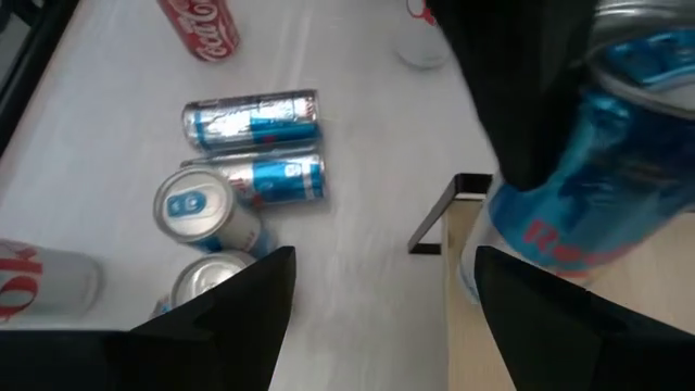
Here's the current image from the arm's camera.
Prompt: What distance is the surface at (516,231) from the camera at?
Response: approximately 12.0 cm

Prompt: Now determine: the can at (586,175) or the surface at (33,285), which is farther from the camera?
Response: the surface at (33,285)

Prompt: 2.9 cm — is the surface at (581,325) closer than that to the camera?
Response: no

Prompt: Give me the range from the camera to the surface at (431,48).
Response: approximately 38.4 cm

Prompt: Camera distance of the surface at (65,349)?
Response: approximately 3.6 cm

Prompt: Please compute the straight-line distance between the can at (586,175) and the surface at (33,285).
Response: approximately 36.1 cm

